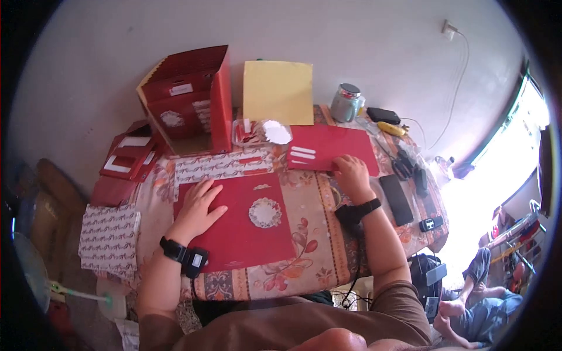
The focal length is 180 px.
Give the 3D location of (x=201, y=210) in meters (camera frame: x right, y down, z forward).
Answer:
(-0.156, 0.081, 0.336)

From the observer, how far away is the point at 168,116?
38.4cm

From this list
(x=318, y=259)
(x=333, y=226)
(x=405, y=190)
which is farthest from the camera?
(x=405, y=190)

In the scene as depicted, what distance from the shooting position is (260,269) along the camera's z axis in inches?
12.88

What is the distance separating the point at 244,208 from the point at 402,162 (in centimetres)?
50.6

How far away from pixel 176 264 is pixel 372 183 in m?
0.509

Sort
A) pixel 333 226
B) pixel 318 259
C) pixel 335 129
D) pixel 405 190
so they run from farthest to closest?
pixel 335 129
pixel 405 190
pixel 333 226
pixel 318 259

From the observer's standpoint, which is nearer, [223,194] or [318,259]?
[318,259]

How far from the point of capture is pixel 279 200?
0.415 metres

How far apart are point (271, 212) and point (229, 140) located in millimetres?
217

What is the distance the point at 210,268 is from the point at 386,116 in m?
0.806

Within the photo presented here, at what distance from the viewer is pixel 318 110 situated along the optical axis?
627mm

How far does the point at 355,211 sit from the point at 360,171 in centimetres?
9.3

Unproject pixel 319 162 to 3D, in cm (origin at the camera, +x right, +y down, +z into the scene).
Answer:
(10.9, -2.3, 47.3)

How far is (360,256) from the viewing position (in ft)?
1.122

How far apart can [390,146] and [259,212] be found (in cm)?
49.8

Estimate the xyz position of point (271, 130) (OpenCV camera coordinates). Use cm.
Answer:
(-1.9, -10.9, 48.6)

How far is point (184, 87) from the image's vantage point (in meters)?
0.331

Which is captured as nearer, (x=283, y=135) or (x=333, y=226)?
(x=333, y=226)

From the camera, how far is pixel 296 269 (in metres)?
0.330

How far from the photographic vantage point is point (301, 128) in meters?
0.531

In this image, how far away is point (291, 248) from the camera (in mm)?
354
